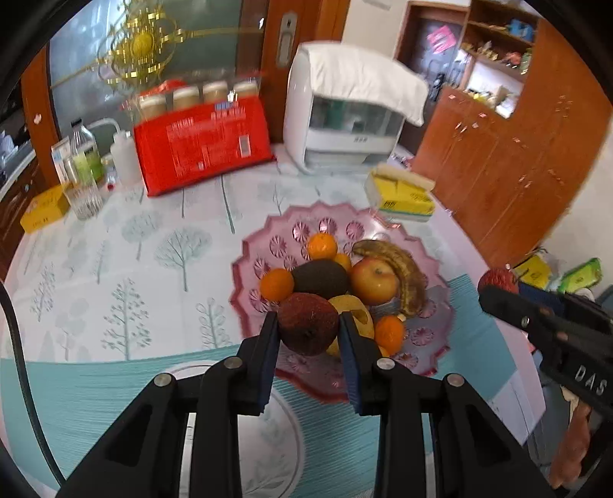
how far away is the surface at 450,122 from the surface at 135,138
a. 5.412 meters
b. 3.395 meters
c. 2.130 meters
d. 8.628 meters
c
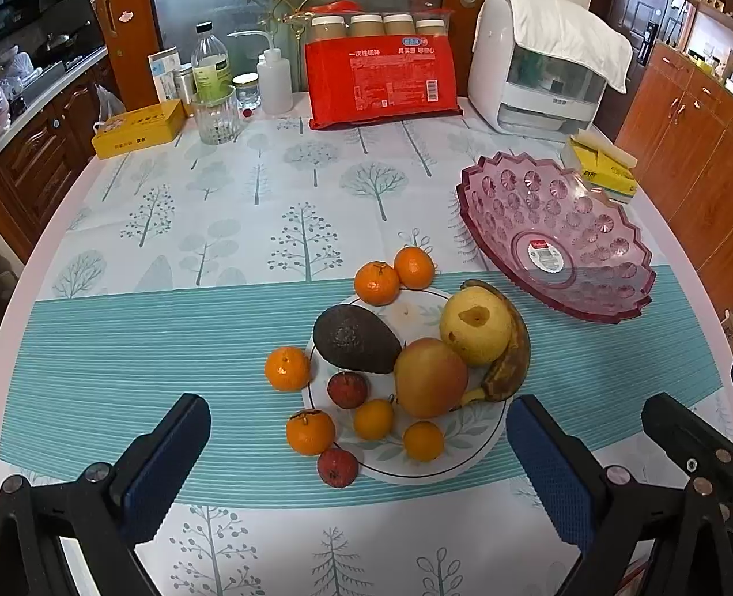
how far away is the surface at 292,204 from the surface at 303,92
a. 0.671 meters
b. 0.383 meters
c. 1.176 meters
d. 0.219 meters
b
